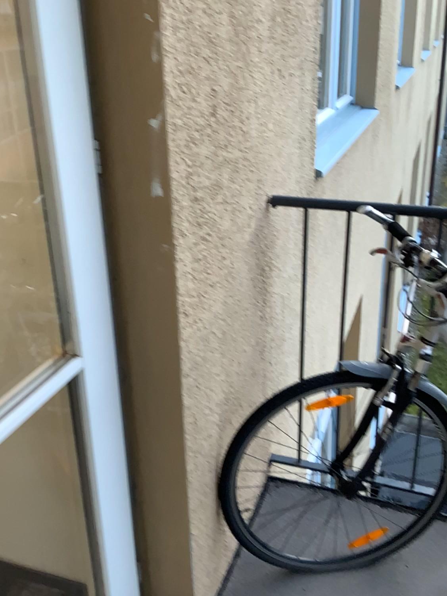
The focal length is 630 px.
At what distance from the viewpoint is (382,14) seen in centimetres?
408

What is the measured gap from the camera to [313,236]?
3.20 meters

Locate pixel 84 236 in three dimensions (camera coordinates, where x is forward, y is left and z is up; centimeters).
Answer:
(124, 27, 12)

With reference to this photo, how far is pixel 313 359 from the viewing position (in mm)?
3145

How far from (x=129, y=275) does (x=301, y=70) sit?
1.33 metres

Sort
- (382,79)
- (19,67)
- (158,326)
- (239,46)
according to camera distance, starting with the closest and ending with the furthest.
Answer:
(19,67)
(158,326)
(239,46)
(382,79)

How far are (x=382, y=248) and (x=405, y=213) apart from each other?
19 centimetres

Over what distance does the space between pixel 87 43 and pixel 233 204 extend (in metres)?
0.68

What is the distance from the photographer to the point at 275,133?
201 centimetres

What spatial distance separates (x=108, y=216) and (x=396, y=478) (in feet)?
4.58

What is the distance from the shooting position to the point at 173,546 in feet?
5.52

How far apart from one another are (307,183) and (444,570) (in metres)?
1.44

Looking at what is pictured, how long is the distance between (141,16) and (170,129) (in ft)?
0.72

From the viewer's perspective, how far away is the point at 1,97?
4.57 feet

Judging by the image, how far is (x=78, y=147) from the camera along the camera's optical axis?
3.90ft

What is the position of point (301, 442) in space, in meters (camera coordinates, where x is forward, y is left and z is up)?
(2.93, -0.36, -0.65)

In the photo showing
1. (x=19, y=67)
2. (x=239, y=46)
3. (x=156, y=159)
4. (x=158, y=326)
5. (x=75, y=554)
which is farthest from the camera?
(x=75, y=554)

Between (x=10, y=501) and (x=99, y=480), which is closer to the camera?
(x=99, y=480)

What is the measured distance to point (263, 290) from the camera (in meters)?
2.05

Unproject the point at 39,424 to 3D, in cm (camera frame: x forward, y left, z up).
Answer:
(172, 50, -34)

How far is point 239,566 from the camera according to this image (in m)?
1.93

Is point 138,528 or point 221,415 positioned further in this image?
point 221,415

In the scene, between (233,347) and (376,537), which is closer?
(233,347)
